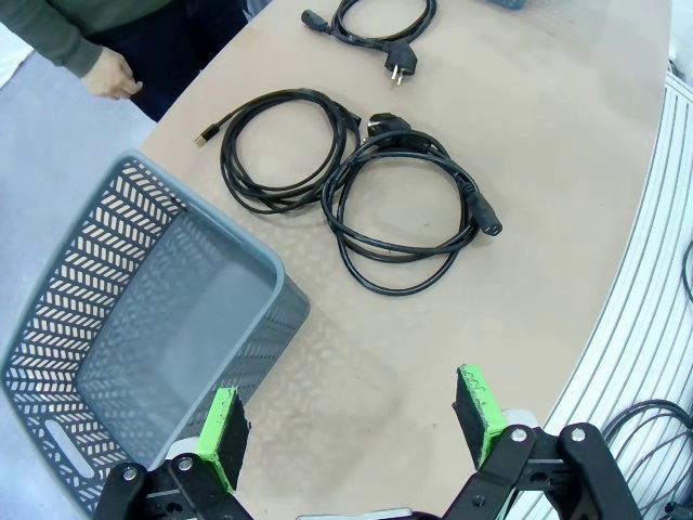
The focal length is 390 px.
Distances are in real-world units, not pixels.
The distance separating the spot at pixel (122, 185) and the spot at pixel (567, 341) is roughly 0.472 m.
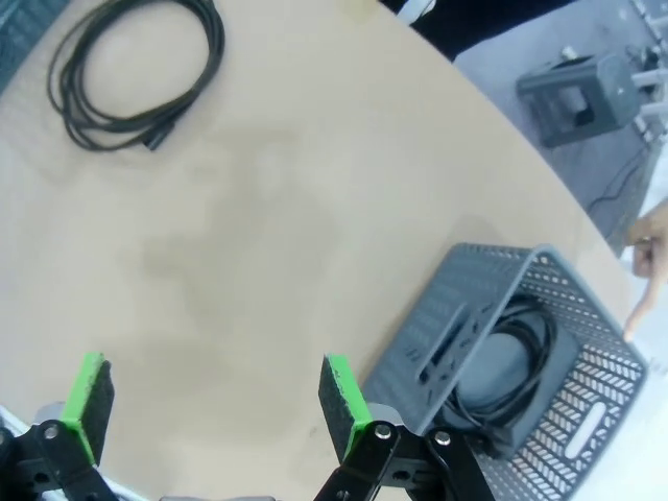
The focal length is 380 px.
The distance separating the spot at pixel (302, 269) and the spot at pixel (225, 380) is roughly 0.132 m.
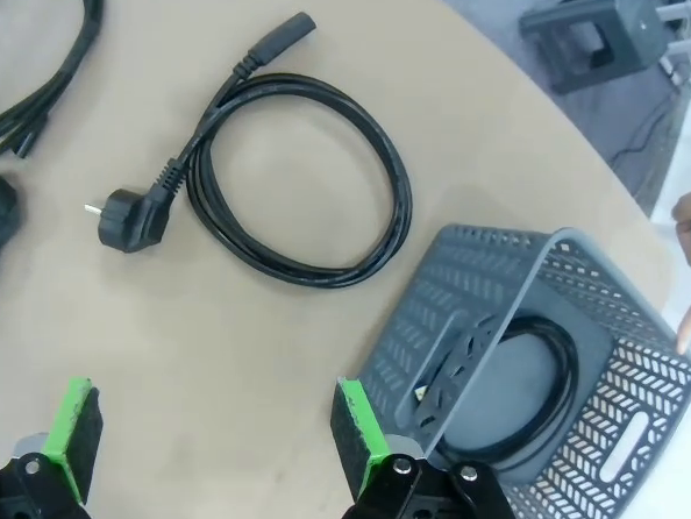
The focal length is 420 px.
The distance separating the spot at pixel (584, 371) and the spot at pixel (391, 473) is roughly 0.424 m.
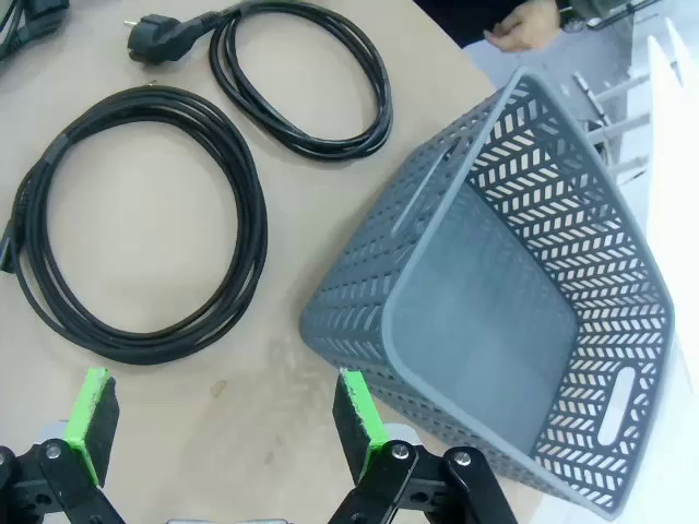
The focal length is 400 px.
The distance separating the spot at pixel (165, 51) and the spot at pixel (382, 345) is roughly 0.227 m.
